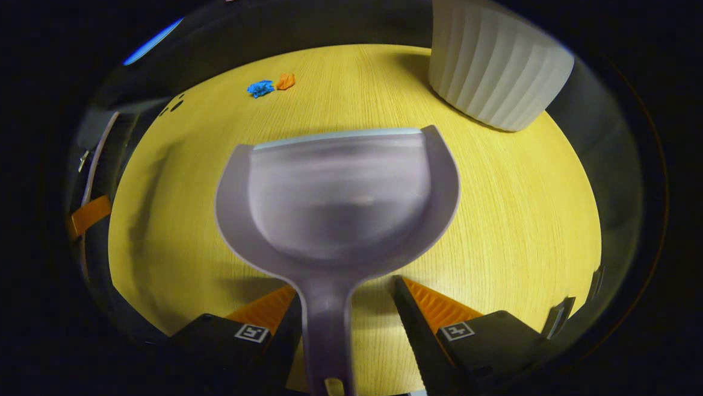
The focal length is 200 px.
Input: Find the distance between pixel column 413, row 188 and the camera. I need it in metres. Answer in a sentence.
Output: The range from the camera to pixel column 413, row 188 is 0.156 metres.
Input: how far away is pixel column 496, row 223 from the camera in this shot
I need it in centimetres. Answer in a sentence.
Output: Pixel column 496, row 223 lies at roughly 14.1 centimetres from the camera.
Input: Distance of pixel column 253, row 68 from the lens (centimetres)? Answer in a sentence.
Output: The estimated depth of pixel column 253, row 68 from the camera is 30.7 centimetres.
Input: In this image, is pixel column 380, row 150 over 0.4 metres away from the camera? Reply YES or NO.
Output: NO
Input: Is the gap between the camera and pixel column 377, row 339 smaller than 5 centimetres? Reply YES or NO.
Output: NO
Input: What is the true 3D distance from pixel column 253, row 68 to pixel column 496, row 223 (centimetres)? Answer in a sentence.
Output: As the crow flies, pixel column 253, row 68 to pixel column 496, row 223 is 54.6 centimetres.
